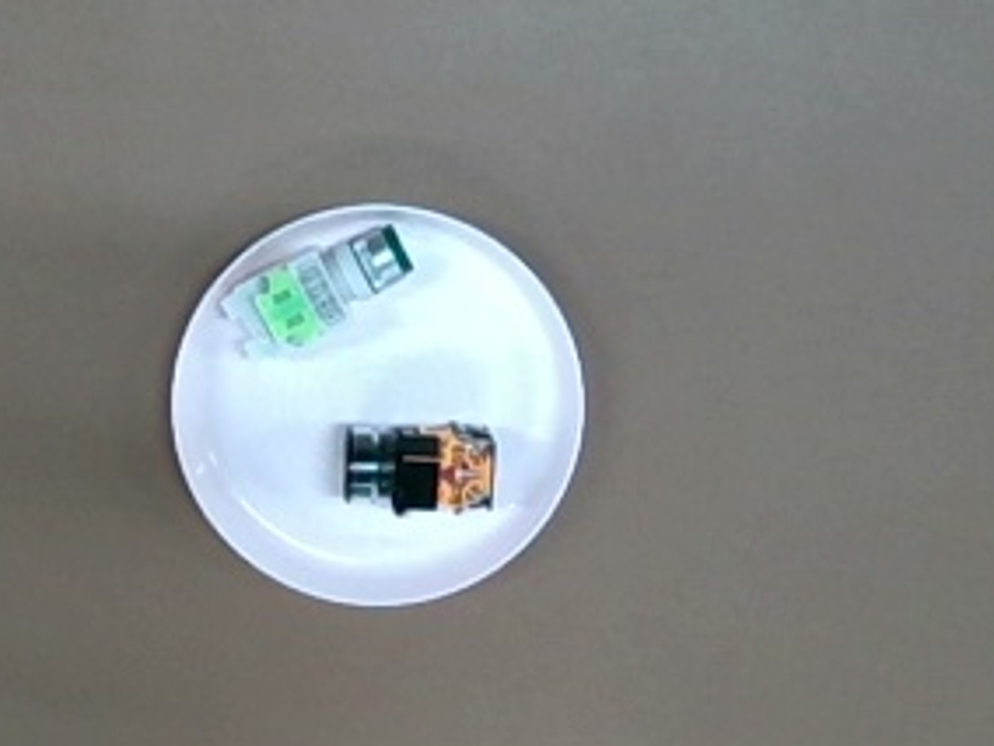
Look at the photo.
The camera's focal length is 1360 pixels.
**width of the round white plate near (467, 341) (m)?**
0.184

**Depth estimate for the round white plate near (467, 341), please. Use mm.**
614

